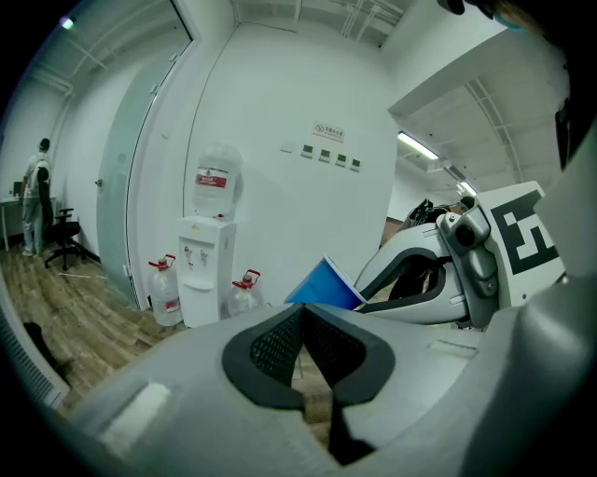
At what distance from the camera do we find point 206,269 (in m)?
0.756

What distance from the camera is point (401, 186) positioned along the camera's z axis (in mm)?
2765

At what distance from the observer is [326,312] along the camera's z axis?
9.2cm

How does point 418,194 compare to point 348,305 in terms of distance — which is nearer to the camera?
point 348,305

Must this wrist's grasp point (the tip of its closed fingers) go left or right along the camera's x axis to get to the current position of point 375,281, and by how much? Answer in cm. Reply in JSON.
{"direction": "right", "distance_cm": 6.2}

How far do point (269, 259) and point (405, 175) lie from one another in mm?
3615

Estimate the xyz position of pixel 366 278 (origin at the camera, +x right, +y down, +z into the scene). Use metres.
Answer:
(0.063, 0.039, 0.124)

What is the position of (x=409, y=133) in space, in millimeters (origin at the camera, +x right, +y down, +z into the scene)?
(2130, -2008, 1925)

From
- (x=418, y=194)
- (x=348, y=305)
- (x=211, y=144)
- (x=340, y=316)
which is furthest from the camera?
(x=418, y=194)

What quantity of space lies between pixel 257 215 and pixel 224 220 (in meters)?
0.239

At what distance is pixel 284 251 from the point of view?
3.391 ft

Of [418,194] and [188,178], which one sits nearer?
[188,178]

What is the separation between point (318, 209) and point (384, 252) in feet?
3.037

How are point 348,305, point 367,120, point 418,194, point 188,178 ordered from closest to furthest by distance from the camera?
1. point 348,305
2. point 188,178
3. point 367,120
4. point 418,194

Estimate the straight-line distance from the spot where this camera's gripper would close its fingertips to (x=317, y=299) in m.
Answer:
0.027

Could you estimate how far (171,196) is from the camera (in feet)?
2.738

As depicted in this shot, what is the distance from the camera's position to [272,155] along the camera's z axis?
91.3 centimetres

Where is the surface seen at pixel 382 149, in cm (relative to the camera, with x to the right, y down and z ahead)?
(72.5, -76.7, 100.3)

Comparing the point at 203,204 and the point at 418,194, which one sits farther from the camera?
the point at 418,194

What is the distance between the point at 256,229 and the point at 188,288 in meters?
0.607

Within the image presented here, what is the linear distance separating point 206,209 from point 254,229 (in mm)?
350

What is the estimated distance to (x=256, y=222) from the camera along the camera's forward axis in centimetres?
97.4

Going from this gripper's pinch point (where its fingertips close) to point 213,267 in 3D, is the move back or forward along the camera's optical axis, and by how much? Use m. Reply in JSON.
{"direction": "forward", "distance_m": 0.642}

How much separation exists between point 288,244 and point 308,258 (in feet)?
0.613

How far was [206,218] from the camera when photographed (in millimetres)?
750

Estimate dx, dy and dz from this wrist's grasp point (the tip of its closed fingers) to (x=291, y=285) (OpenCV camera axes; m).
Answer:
(-0.072, 0.334, 0.981)

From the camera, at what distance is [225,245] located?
817 mm
